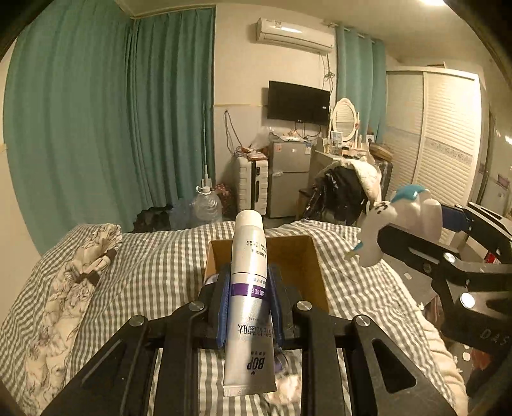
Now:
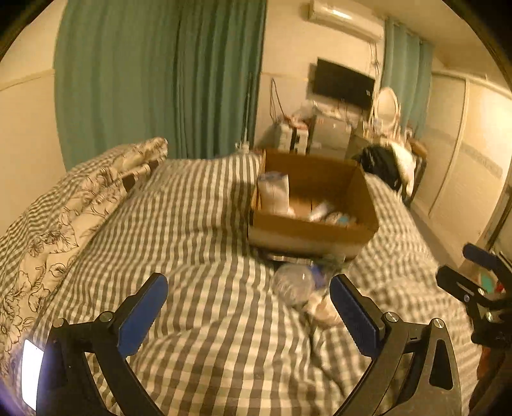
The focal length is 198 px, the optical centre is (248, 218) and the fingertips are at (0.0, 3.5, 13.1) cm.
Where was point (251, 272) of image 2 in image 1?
[214, 371]
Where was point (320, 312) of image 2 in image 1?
[276, 399]
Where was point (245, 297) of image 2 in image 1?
[211, 396]
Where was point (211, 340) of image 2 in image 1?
out of view
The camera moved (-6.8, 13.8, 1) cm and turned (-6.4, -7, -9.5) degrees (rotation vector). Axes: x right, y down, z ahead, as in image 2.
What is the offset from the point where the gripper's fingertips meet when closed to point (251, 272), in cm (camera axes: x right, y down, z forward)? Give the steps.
In image 1: (214, 371)
Lens distortion: too large to triangulate
Estimated depth ≈ 28.1 cm
Right of the camera = (x − centre x) × depth / focal length = (251 − 248) × 28.1 / 198 = 0.4 cm
Down from the camera = (y − centre y) × depth / focal length = (272 − 218) × 28.1 / 198 = 7.7 cm
From the fingertips = (right, down, depth) − fingertips = (0.4, 7.7, 28.1) − (0.0, 3.5, 13.1) = (0.4, 4.2, 15.0) cm
Between the fingers? no
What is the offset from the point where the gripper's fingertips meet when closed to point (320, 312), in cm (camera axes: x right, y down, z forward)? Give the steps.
In image 1: (276, 399)
Lens distortion: too large to triangulate
Estimated depth ≈ 22.8 cm
Right of the camera ≈ 9.6 cm
Down from the camera ≈ 12.4 cm
From the fingertips = (right, down, depth) − fingertips = (9.6, 12.4, 22.8) − (0.0, 3.5, 13.1) = (9.6, 8.9, 9.7) cm
Between the fingers? no
